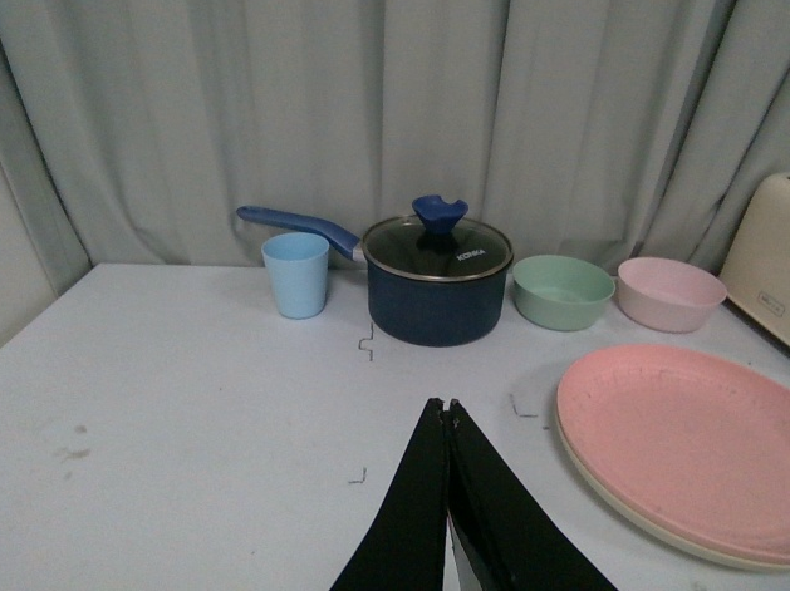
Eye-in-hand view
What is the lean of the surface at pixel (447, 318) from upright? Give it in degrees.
Around 6 degrees.

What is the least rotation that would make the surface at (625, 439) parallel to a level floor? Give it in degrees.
Around 2 degrees.

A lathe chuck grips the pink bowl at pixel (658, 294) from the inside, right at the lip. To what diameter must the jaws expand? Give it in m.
Around 0.113 meters.

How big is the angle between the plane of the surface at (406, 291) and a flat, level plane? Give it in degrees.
Around 83 degrees.

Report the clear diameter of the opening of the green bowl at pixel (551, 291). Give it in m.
Around 0.113 meters.

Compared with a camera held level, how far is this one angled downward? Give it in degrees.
Around 31 degrees.

